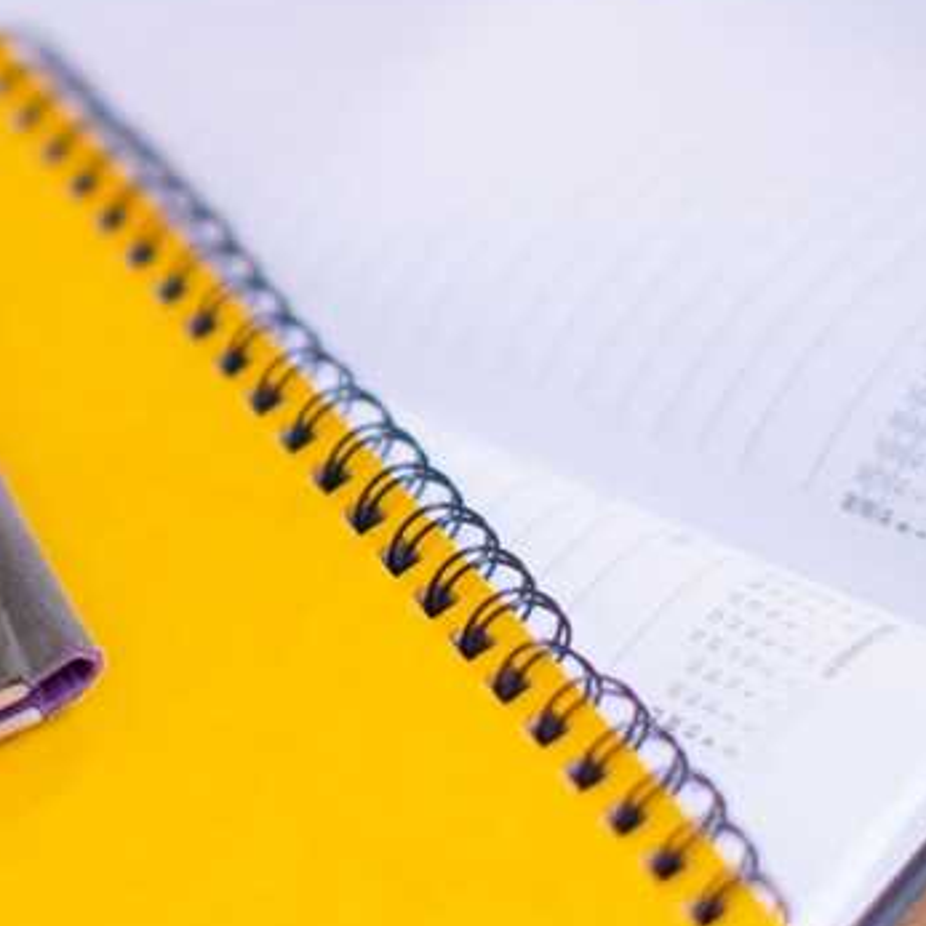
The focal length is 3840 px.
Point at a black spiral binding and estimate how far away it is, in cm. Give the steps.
Position in the image: (390, 479)
Edge pixels: (4, 41), (775, 905)
Size in the image = √((775 − 4)² + (905 − 41)²) = 1158 px
Real size ≈ 16.8 cm
Depth = focal length × real size ÷ size in the image = 3840 × 16.8 ÷ 1158 = 55.7 cm
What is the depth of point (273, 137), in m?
0.633
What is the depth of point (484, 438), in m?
0.576
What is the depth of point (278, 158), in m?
0.628
